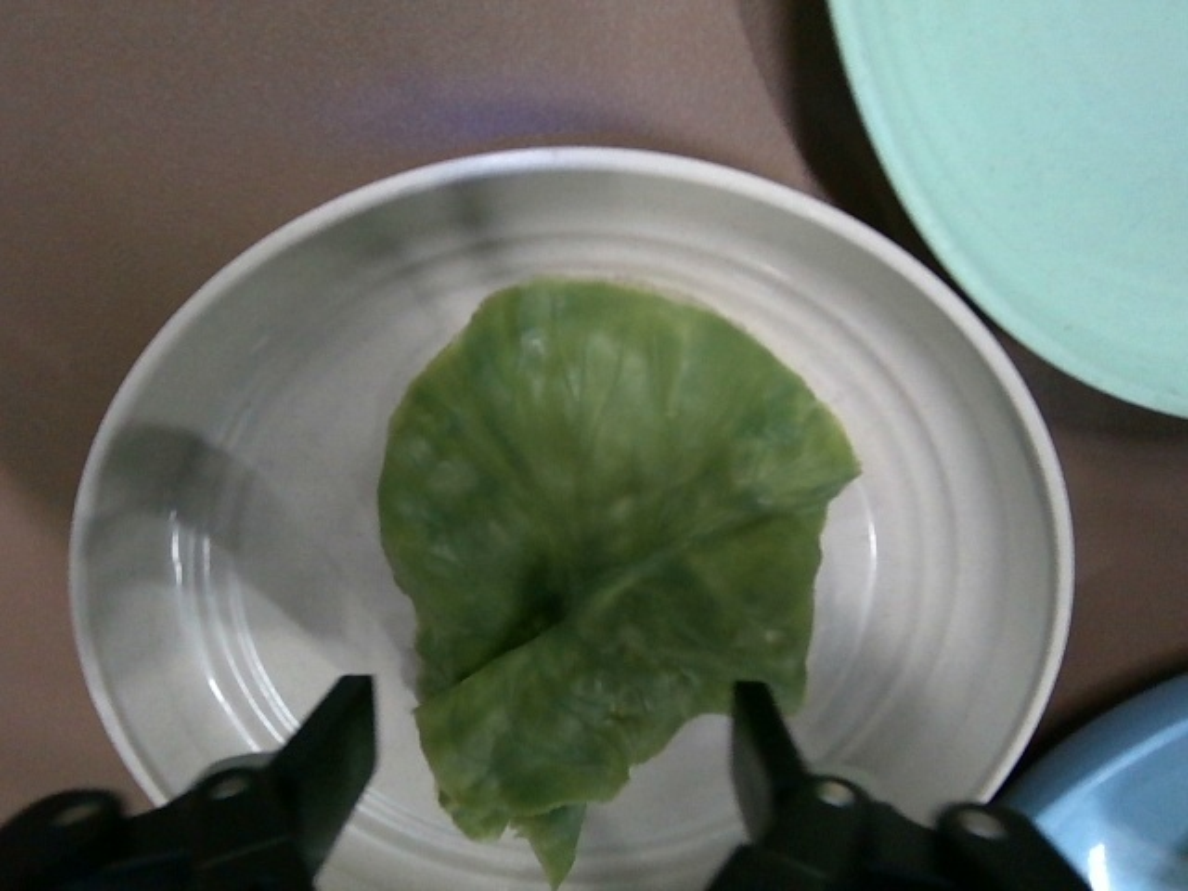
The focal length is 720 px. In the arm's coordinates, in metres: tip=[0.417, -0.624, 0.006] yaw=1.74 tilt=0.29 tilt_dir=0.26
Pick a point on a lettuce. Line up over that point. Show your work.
Lettuce: at (613, 477)
Going straight down, the gripper lands at: (554, 725)
Gap right in the picture ~ 0.014 m
Gap up in the picture ~ 0.066 m
Picture right, in the arm's axes = (cos(yaw), sin(yaw)) = (cos(1.74), sin(1.74)) = (-0.168, 0.986)
Picture up, in the arm's axes = (-sin(yaw), cos(yaw)) = (-0.986, -0.168)
Move = gap right * picture right + gap up * picture up = 0.014 * (-0.168, 0.986) + 0.066 * (-0.986, -0.168) = (-0.067, 0.003) m
Goal = tip + move = (0.417, -0.624) + (-0.067, 0.003) = (0.350, -0.621) m
Distance to move = sqrt((-0.067)**2 + 0.003**2) = 0.067 m
Lined up to begin with (within 0.02 m)? 0.067 >= 0.02, so no
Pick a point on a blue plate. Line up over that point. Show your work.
Blue plate: at (1133, 825)
Going straight down, the gripper lands at: (554, 725)
Gap right in the picture ~ 0.153 m
Gap up in the picture ~ -0.048 m
Picture right, in the arm's axes = (cos(yaw), sin(yaw)) = (cos(1.74), sin(1.74)) = (-0.168, 0.986)
Picture up, in the arm's axes = (-sin(yaw), cos(yaw)) = (-0.986, -0.168)
Move = gap right * picture right + gap up * picture up = 0.153 * (-0.168, 0.986) + (-0.048) * (-0.986, -0.168) = (0.022, 0.159) m
Goal = tip + move = (0.417, -0.624) + (0.022, 0.159) = (0.439, -0.465) m
Distance to move = sqrt(0.022**2 + 0.159**2) = 0.161 m
Lined up to begin with (within 0.02 m)? 0.161 >= 0.02, so no
